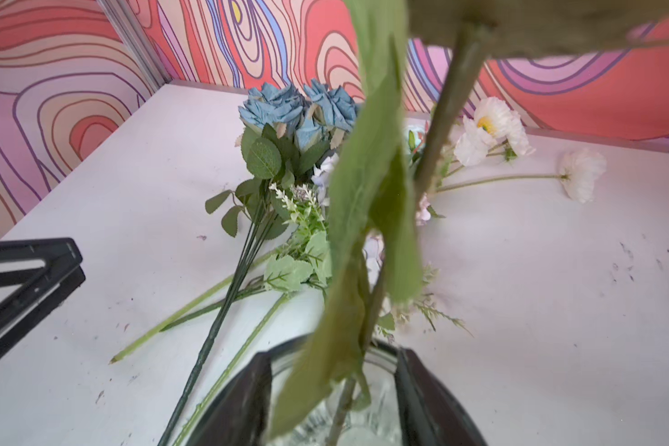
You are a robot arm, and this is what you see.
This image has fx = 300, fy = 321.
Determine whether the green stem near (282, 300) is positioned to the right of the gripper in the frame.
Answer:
Nope.
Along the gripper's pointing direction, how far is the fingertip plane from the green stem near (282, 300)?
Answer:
193 mm.
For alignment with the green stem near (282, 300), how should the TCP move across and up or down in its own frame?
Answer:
54 mm to the left, 167 mm down.
